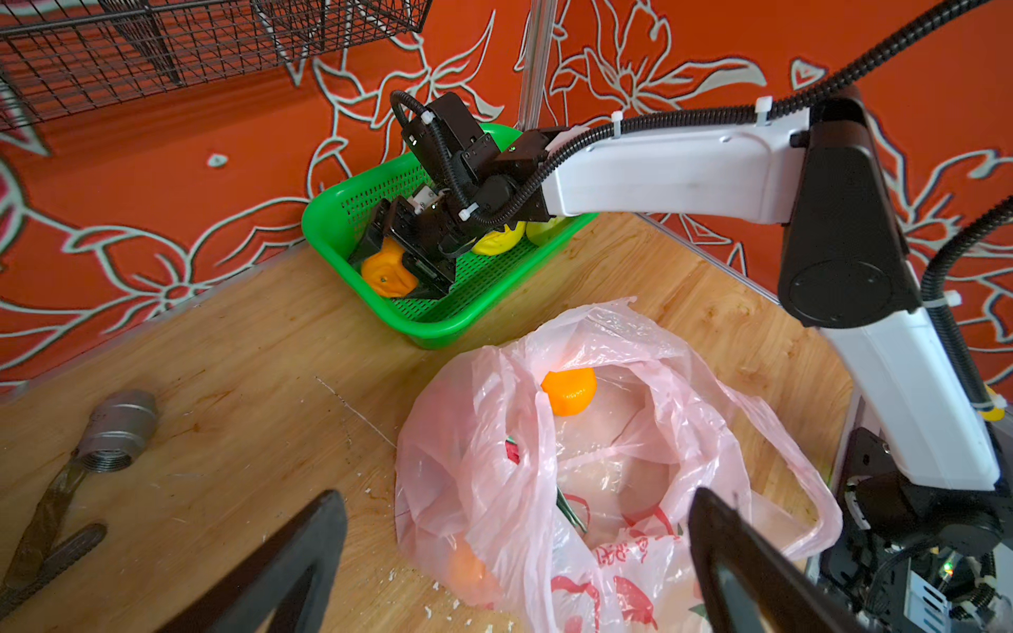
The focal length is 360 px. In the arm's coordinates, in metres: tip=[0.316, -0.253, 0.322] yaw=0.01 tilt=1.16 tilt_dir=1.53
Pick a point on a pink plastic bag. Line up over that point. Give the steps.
Pink plastic bag: pixel (487, 535)
Going straight down, the gripper lands at: (488, 566)
Error right in the picture ≈ -0.001 m
Error up in the picture ≈ 0.014 m
Picture right, in the arm's axes = (cos(yaw), sin(yaw)) = (cos(0.01), sin(0.01)) = (1.000, 0.010)
Picture up, in the arm's axes = (-sin(yaw), cos(yaw)) = (-0.010, 1.000)
Move = error right × picture right + error up × picture up = -0.001 × (1.000, 0.010) + 0.014 × (-0.010, 1.000) = (-0.001, 0.014) m
New position = tip + move = (0.316, -0.253) + (-0.001, 0.014) = (0.315, -0.239) m
Length of the move = √((-0.001)² + 0.014²) = 0.014 m
Lined up before moving (within 0.02 m)? 0.014 < 0.02, so yes
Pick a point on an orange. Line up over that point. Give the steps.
Orange: pixel (571, 387)
Going straight down, the gripper lands at: (488, 566)
Error right in the picture ≈ 0.092 m
Error up in the picture ≈ 0.161 m
Picture right, in the arm's axes = (cos(yaw), sin(yaw)) = (cos(0.01), sin(0.01)) = (1.000, 0.010)
Picture up, in the arm's axes = (-sin(yaw), cos(yaw)) = (-0.010, 1.000)
Move = error right × picture right + error up × picture up = 0.092 × (1.000, 0.010) + 0.161 × (-0.010, 1.000) = (0.090, 0.162) m
New position = tip + move = (0.316, -0.253) + (0.090, 0.162) = (0.406, -0.091) m
Length of the move = √(0.090² + 0.162²) = 0.185 m
Lined up before moving (within 0.02 m)? 0.185 ≥ 0.02, so no
